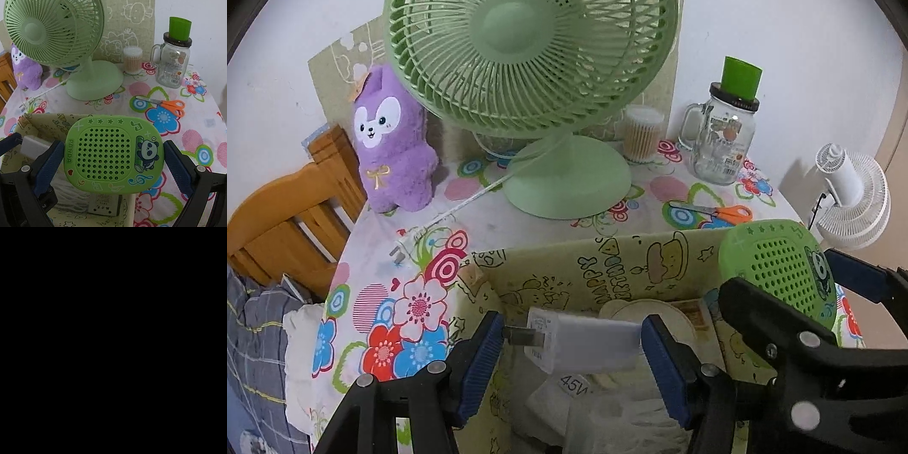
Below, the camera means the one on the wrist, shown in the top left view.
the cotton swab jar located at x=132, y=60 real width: 2.1 inches
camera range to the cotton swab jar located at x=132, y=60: 13.7 inches
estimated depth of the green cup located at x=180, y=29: 8.4 inches
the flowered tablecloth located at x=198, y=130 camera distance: 9.5 inches
